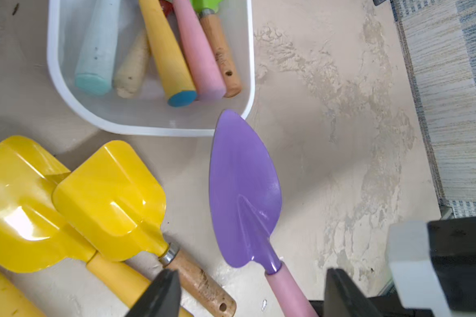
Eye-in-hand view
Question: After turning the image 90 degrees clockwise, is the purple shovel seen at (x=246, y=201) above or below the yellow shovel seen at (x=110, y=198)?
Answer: below

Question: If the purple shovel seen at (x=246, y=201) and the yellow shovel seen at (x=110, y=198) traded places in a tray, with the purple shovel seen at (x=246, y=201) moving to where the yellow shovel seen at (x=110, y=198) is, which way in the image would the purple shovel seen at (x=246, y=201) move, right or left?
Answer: left

